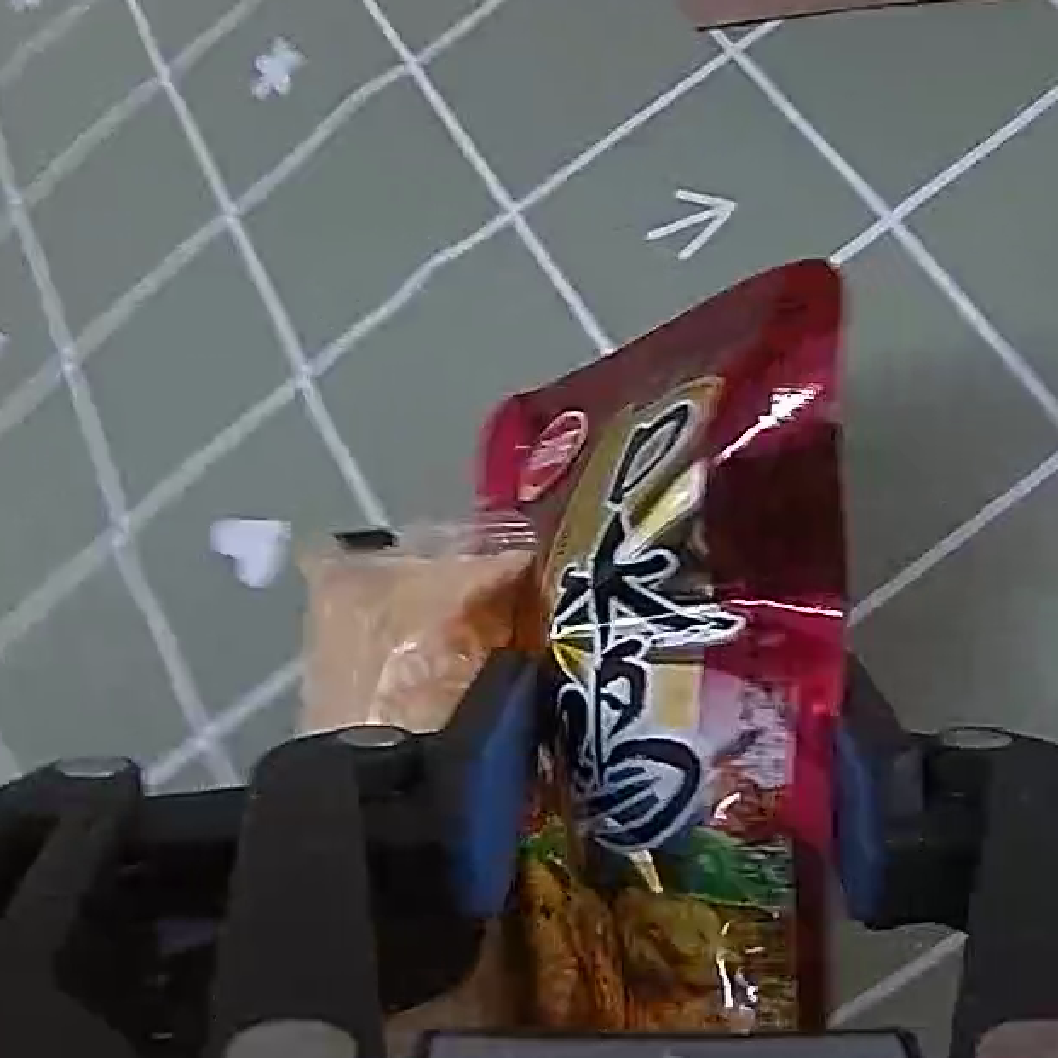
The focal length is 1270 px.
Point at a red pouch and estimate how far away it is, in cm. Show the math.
Pixel: (682, 632)
Endpoints: (539, 652), (844, 645)
Apparent span = sqrt((844 - 539)^2 + (652 - 645)^2) = 305 px
Physical span ≈ 2.9 cm
Depth = focal length * physical span / apparent span = 1270 * 2.9 / 305 = 12.1 cm
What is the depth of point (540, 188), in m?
0.226
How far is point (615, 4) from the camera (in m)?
0.236
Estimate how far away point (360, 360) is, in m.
0.226
